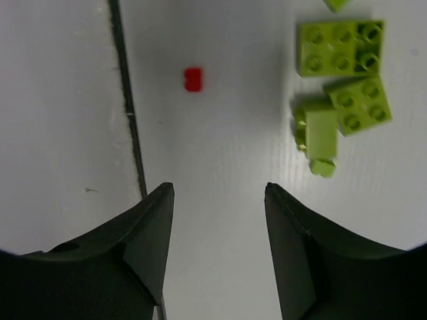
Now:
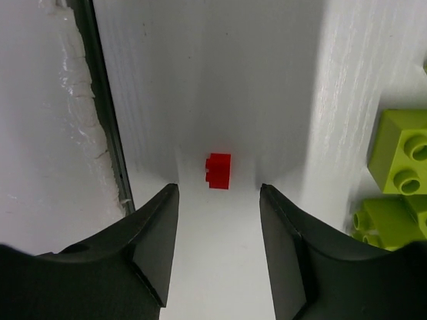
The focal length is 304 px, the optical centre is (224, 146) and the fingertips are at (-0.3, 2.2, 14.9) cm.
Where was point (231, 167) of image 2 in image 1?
[202, 76]
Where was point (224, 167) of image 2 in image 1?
[197, 75]
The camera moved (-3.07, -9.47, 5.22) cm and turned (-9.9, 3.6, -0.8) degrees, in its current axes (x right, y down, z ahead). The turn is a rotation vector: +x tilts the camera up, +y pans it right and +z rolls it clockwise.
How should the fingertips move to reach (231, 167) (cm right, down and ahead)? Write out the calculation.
Same point in image 1: (202, 76)
Lens distortion: small
Without the rotation = (202, 76) rotated by (9.9, -3.6, 0.8) degrees = (182, 17)
Shift in y = 17 - 167 = -150 px
Pixels from centre = 17 - 146 = -129 px
Depth = (focal length * move down - pixels from centre * move ahead) / shift = (304 * (-9.47) - (-129) * 5.22) / (-150) = (-2878.88 - (-673.38)) / (-150) = -2205.5 / (-150) = 14.7 cm
Right of the camera = (x - centre x) * depth / focal length = (231 - 224) * 14.7 / 304 = 0.3 cm
Down from the camera = (y - centre y) * depth / focal length = (167 - 146) * 14.7 / 304 = 1.0 cm
Offset = (right, down, depth) - fingertips = (0.3, 1.0, 14.7) - (-0.3, 2.2, 14.9) = (0.6, -1.2, -0.2) cm
Between the fingers? maybe
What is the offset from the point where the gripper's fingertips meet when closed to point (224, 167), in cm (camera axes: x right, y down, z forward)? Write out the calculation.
Same point in image 1: (197, 75)
Lens distortion: small
Without the rotation = (197, 75) rotated by (9.9, -3.6, 0.8) degrees = (177, 15)
Shift in y = 15 - 167 = -152 px
Pixels from centre = 15 - 146 = -131 px
Depth = (focal length * move down - pixels from centre * move ahead) / shift = (304 * (-9.47) - (-131) * 5.22) / (-152) = (-2878.88 - (-683.82)) / (-152) = -2195.06 / (-152) = 14.4 cm
Right of the camera = (x - centre x) * depth / focal length = (224 - 224) * 14.4 / 304 = 0.0 cm
Down from the camera = (y - centre y) * depth / focal length = (167 - 146) * 14.4 / 304 = 1.0 cm
Offset = (right, down, depth) - fingertips = (0.0, 1.0, 14.4) - (-0.3, 2.2, 14.9) = (0.3, -1.2, -0.5) cm
Between the fingers? maybe
